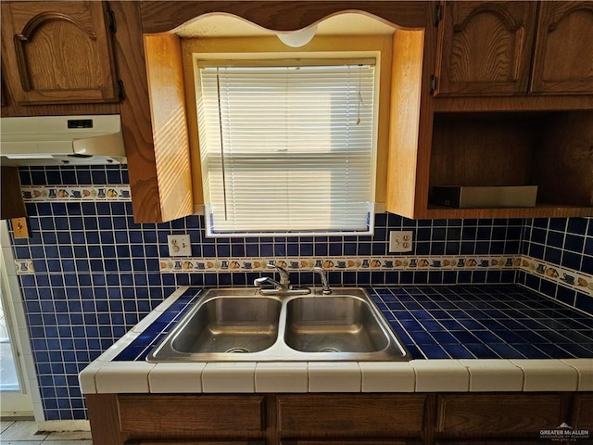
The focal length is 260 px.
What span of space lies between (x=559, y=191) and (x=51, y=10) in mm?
2044

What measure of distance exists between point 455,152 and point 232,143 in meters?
1.08

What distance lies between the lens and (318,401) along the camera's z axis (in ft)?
2.64

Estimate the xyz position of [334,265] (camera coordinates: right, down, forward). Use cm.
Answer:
(20, 23, 139)

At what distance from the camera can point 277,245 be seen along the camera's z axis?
1.38m

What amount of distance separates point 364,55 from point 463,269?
118cm

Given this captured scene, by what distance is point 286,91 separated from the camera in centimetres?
130

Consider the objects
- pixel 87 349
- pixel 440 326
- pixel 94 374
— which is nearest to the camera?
pixel 94 374

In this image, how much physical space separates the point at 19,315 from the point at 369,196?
200cm

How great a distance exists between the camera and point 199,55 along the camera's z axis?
1240mm

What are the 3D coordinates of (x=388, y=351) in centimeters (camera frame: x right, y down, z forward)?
(30, 41, 85)

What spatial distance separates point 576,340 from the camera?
91 centimetres

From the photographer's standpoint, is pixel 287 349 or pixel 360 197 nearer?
pixel 287 349

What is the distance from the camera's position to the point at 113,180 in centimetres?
132

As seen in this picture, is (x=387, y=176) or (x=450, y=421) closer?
(x=450, y=421)

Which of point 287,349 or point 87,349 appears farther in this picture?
point 87,349

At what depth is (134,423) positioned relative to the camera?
0.81 meters

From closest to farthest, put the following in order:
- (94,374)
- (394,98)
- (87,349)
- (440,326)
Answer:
(94,374) < (440,326) < (394,98) < (87,349)

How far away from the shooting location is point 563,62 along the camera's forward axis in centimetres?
91

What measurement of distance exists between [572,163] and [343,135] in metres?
0.96

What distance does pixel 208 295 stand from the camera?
4.33 feet

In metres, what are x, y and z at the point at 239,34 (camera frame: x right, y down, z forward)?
(-0.26, -0.86, 1.21)

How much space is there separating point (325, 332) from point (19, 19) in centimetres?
166
